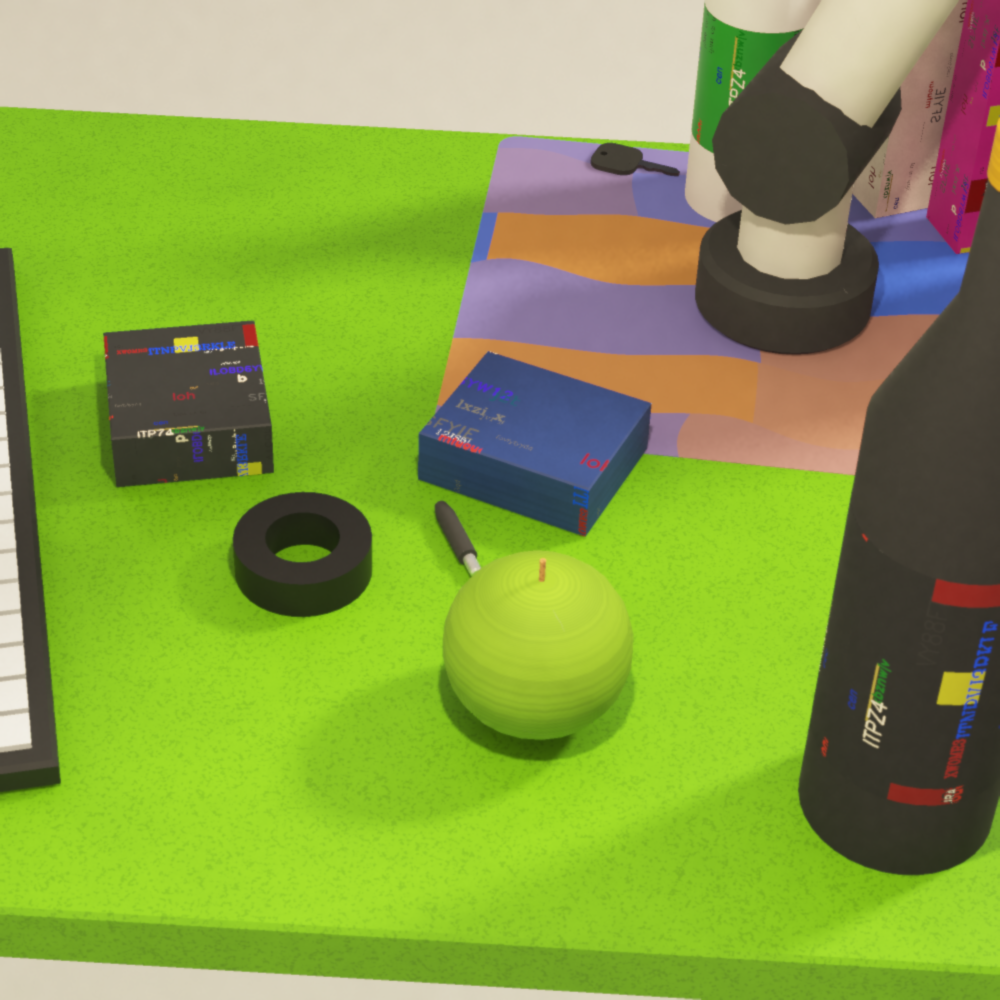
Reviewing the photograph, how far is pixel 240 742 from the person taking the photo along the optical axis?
851 mm

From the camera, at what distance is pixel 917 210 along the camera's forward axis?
3.808ft

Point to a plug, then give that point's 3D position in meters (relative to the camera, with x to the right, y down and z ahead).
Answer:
(457,536), at (-0.019, 0.016, 0.935)

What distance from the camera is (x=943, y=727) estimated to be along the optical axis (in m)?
0.76

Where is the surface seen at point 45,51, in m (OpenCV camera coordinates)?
(-0.643, -0.635, 3.033)

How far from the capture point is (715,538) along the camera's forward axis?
952 millimetres

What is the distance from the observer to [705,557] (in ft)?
3.09

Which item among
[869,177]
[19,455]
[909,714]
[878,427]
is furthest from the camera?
[869,177]

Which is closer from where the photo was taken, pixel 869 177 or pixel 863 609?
pixel 863 609

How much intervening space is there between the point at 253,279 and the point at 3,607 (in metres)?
0.28

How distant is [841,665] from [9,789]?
1.052 feet

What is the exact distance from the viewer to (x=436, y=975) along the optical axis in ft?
2.61

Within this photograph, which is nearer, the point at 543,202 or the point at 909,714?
the point at 909,714

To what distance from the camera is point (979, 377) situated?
67.8cm

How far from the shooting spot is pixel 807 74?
0.98 metres

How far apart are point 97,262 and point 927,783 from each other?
1.753 feet

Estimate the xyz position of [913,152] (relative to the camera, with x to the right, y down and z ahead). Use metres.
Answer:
(0.219, -0.184, 1.132)

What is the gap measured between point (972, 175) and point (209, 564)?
1.472ft
